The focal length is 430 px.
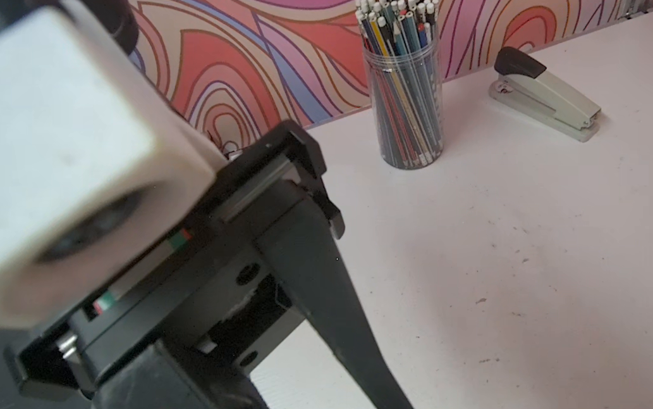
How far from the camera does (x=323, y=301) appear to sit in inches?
4.73

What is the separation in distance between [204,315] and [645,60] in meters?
0.667

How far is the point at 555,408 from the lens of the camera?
1.061 ft

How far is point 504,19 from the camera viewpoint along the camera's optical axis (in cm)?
65.4

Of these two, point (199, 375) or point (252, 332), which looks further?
point (252, 332)

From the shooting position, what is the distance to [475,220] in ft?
1.503

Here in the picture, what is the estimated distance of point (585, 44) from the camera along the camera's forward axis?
1.955 ft

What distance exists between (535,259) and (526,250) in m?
0.013

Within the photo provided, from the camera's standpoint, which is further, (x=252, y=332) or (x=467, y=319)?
(x=467, y=319)

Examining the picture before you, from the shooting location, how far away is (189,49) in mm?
614

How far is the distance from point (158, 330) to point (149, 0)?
21.58 inches

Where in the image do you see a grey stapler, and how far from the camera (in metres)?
[544, 94], 0.502 metres

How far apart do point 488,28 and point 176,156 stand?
2.326 feet

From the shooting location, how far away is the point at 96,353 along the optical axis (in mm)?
119

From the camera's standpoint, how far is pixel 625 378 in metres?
0.321

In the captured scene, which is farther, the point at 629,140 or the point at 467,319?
the point at 629,140

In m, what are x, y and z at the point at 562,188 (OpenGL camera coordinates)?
(0.268, 0.016, -0.452)

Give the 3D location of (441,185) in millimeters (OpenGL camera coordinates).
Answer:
(141, 21, -503)
